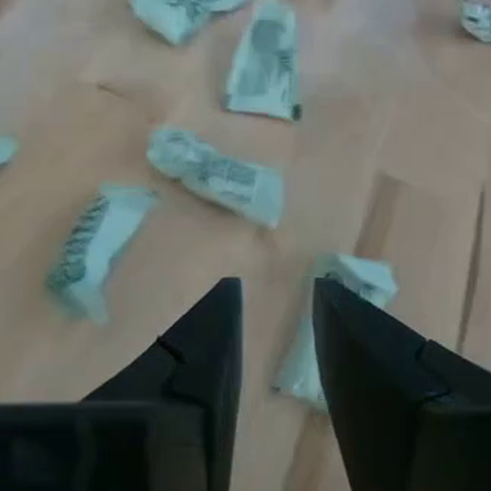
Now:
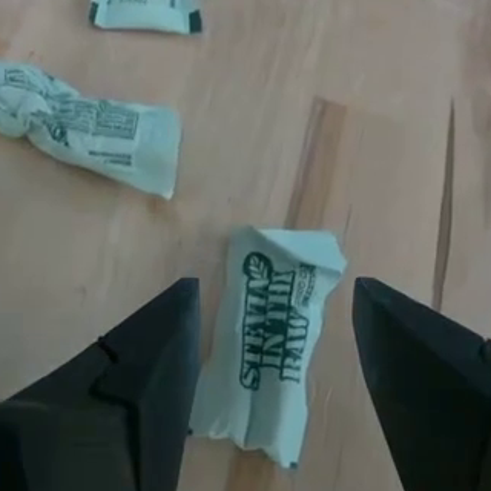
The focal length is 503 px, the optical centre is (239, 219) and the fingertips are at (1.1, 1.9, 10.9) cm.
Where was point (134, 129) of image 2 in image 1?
[253, 179]
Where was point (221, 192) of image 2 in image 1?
[308, 228]
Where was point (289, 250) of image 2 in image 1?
[356, 273]
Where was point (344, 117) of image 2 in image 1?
[399, 189]
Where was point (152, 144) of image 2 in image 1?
[266, 191]
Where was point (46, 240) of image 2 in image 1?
[187, 247]
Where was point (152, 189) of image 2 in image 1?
[262, 221]
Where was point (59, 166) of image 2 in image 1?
[197, 200]
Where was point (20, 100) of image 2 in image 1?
[179, 153]
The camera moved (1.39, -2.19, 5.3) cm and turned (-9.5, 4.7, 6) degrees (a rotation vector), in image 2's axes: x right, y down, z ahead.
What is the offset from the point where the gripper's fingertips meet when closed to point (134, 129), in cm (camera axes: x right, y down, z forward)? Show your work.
Same point in image 1: (253, 179)
Lens distortion: small
Without the rotation = (253, 179) rotated by (9.5, -4.7, -6) degrees = (203, 94)
Disparity in x = 203 − 134 = 69 px
Pixels from centre = 203 − 239 = -36 px
Depth = (focal length × move right − pixels from centre × move ahead) / disparity = (503 × 1.39 − (-36) × 5.3) / 69 = (699.17 − (-190.8)) / 69 = 889.97 / 69 = 12.9 cm
Right of the camera = (x − centre x) × depth / focal length = (134 − 239) × 12.9 / 503 = -2.7 cm
Down from the camera = (y − centre y) × depth / focal length = (129 − 219) × 12.9 / 503 = -2.3 cm
From the fingertips = (right, down, depth) − fingertips = (-2.7, -2.3, 12.9) − (1.1, 1.9, 10.9) = (-3.8, -4.2, 2.0) cm
Between the fingers? no
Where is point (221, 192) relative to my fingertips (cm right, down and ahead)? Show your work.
Same point in image 1: (308, 228)
Lens distortion: small
Without the rotation = (308, 228) rotated by (9.5, -4.7, -6) degrees = (263, 139)
Disparity in y = 139 − 192 = -53 px
Pixels from centre = 139 − 219 = -80 px
Depth = (focal length × move down − pixels from centre × move ahead) / disparity = (503 × (-2.19) − (-80) × 5.3) / (-53) = (-1101.57 − (-424)) / (-53) = -677.57 / (-53) = 12.8 cm
Right of the camera = (x − centre x) × depth / focal length = (221 − 239) × 12.8 / 503 = -0.5 cm
Down from the camera = (y − centre y) × depth / focal length = (192 − 219) × 12.8 / 503 = -0.7 cm
From the fingertips = (right, down, depth) − fingertips = (-0.5, -0.7, 12.8) − (1.1, 1.9, 10.9) = (-1.6, -2.6, 1.9) cm
Between the fingers? no
